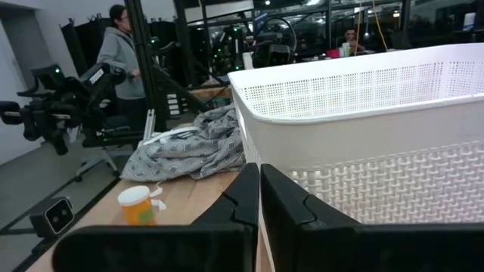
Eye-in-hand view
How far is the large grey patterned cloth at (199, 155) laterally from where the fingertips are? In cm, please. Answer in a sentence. The lateral move that lines the hand up with the large grey patterned cloth at (199, 155) is 10.3 centimeters left.
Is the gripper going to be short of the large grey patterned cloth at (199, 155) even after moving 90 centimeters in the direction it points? no
